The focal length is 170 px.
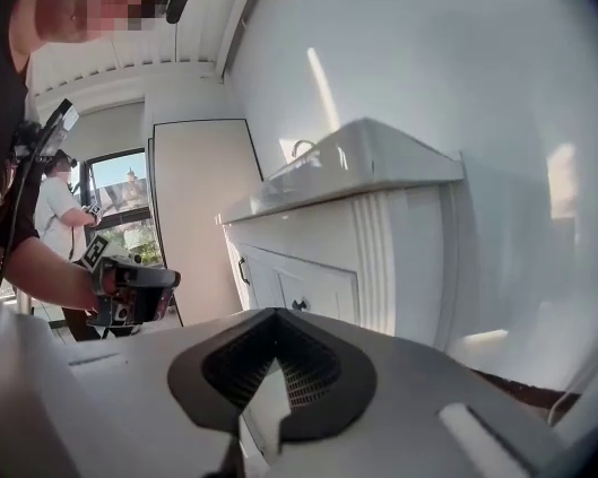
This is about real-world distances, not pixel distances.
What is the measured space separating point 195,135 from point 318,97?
1.176m

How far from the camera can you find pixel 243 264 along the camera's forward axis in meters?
0.714

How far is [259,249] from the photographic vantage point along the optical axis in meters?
0.502

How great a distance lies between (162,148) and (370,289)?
5.587 ft

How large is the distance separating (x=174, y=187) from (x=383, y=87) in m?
1.439

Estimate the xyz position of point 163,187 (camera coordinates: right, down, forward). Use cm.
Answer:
(-104.6, -39.2, 104.6)

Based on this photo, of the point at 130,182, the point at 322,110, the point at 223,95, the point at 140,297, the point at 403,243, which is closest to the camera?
the point at 403,243

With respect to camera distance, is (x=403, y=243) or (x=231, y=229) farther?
(x=231, y=229)

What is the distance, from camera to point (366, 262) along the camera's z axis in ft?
0.636

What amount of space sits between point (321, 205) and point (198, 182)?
1331 millimetres

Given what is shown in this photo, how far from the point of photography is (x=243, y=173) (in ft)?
4.534

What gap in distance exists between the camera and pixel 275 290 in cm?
47.8

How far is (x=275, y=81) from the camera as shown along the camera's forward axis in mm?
906

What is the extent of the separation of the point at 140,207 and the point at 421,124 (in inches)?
96.98

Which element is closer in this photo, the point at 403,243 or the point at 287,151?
the point at 403,243

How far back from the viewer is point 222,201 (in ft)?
4.144

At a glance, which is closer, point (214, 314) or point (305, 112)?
point (305, 112)

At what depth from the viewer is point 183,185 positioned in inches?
44.30

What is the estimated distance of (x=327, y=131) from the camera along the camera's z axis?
0.727 m

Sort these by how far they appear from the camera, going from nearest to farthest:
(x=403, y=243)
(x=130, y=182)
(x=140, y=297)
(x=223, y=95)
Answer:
(x=403, y=243) → (x=140, y=297) → (x=130, y=182) → (x=223, y=95)

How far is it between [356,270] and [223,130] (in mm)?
1736

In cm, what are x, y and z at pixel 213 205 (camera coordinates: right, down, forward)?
(-67.5, -26.3, 122.4)

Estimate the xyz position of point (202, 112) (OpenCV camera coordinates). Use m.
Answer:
(-1.119, -1.506, 1.524)
